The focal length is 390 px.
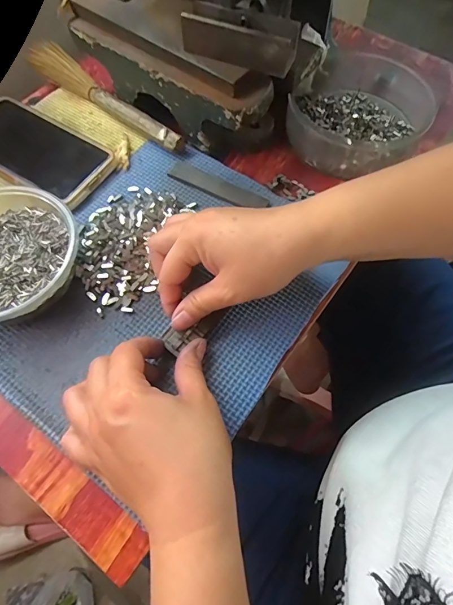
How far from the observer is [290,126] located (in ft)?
1.27

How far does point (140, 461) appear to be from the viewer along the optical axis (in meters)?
0.21

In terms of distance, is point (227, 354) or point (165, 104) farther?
point (165, 104)

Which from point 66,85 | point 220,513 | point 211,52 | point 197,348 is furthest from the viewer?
point 66,85

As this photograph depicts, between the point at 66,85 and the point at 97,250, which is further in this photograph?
the point at 66,85

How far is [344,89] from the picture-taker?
1.413 feet

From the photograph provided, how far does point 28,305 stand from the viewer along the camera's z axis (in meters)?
0.28

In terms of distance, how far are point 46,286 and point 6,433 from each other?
11.1 centimetres

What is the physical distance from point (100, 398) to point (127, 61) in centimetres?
30.3

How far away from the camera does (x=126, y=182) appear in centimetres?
36.6

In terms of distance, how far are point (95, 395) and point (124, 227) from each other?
15.2 cm

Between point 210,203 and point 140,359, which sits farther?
point 210,203

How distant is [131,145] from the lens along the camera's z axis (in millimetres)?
388

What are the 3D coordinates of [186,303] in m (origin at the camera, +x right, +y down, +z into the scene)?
(-0.029, 0.001, 0.278)

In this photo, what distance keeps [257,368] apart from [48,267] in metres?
0.18

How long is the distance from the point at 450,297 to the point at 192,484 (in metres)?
0.39

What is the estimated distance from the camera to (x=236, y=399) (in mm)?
277

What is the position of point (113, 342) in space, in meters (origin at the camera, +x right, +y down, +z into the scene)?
(-0.087, 0.031, 0.297)

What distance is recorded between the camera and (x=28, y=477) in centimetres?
26.7

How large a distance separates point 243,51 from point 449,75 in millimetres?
291

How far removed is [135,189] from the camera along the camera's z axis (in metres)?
0.36

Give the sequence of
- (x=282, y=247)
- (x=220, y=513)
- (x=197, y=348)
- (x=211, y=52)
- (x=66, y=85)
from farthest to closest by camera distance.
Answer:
(x=66, y=85), (x=211, y=52), (x=197, y=348), (x=282, y=247), (x=220, y=513)

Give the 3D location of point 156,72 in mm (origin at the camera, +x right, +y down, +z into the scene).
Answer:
(-62, -202, 339)
